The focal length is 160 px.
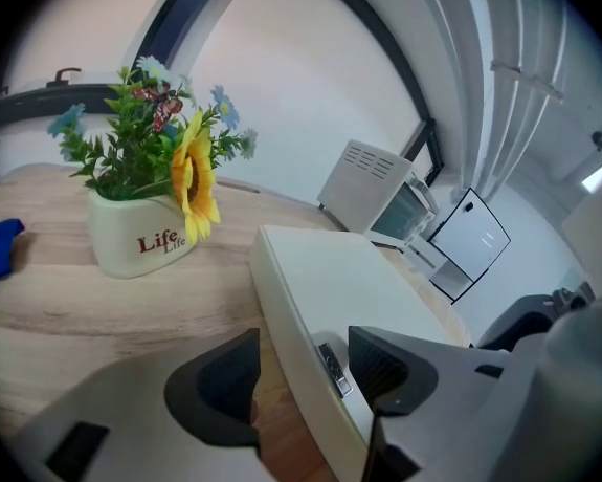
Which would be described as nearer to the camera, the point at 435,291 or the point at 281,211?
the point at 281,211

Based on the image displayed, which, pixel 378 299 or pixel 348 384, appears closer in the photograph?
pixel 348 384

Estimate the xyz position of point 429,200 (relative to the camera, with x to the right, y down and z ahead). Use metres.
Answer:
(0.394, -0.131, 0.395)

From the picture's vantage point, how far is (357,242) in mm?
215

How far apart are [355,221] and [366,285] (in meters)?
0.33

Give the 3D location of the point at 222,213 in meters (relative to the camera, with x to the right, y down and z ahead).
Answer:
(-0.148, -0.054, 0.281)

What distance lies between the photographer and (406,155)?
114.8cm

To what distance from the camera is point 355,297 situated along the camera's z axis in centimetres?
13.1

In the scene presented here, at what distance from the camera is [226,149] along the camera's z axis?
15.5cm

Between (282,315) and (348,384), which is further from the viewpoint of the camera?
(282,315)

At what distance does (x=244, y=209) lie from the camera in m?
0.33

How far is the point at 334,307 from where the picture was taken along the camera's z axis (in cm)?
11.7

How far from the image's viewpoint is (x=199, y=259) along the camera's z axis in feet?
0.58

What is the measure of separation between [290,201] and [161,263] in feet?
1.38

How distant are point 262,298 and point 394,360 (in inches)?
5.36

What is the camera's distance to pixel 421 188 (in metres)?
0.35

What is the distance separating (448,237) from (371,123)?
178.5cm

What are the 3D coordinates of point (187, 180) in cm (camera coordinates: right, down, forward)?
(-5.7, -3.1, 6.8)

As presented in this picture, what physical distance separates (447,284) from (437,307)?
2.37m

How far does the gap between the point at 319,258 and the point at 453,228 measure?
7.834ft

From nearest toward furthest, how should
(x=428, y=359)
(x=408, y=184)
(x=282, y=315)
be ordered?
(x=428, y=359), (x=282, y=315), (x=408, y=184)

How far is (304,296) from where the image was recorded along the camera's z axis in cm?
11.7

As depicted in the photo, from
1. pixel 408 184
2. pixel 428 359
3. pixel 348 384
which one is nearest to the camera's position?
pixel 428 359
